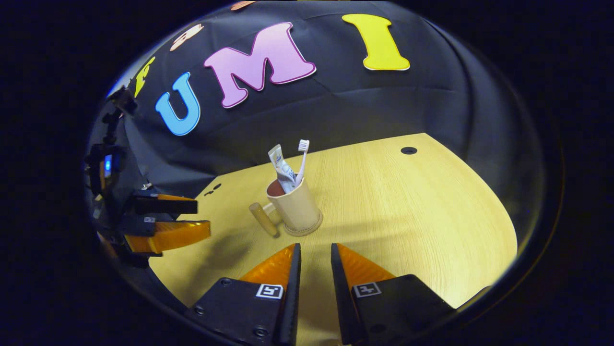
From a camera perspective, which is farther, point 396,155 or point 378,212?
point 396,155

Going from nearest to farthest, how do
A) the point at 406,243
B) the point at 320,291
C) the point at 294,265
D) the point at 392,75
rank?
1. the point at 294,265
2. the point at 320,291
3. the point at 406,243
4. the point at 392,75

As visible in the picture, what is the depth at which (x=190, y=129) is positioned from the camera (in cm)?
51.9

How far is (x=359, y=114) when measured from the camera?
47.3 cm

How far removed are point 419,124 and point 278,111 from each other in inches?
21.40

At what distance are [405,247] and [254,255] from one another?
28.8 centimetres

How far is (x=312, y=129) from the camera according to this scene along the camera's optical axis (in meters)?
0.540

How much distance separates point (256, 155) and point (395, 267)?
2.154 ft

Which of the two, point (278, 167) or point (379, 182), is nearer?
point (278, 167)

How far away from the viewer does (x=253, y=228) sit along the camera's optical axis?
35.2 centimetres

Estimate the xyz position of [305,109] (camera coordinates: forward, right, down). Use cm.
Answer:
(47.6, -1.0, -26.0)

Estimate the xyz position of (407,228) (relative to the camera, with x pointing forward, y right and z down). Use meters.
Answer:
(0.213, 0.174, 0.103)

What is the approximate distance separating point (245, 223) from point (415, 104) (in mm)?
715

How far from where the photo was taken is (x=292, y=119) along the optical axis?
0.509m

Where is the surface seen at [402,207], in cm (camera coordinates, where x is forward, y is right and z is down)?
(25.7, 18.7, 6.8)

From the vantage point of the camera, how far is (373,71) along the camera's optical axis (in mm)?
347

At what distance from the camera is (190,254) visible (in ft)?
1.000

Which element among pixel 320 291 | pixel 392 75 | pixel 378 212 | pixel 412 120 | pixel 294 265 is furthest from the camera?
pixel 412 120

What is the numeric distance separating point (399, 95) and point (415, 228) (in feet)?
1.566

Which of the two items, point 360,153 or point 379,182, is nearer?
point 379,182

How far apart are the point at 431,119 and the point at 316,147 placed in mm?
507

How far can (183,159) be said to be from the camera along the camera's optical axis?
63.1 centimetres

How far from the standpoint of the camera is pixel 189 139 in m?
0.558
